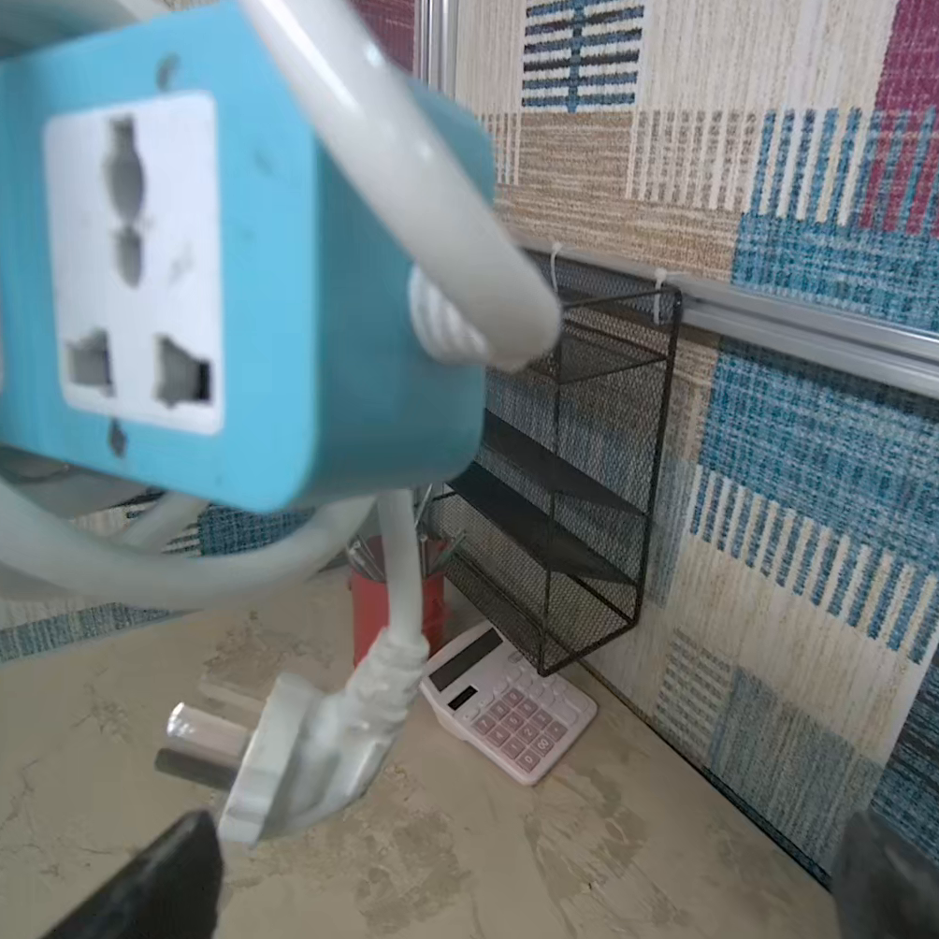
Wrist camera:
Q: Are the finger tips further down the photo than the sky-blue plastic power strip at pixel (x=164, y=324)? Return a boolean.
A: true
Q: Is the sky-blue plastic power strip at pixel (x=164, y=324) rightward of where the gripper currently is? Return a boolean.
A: false
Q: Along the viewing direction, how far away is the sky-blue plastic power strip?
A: 3.4 inches
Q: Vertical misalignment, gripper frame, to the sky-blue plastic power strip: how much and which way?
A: 2.7 inches up
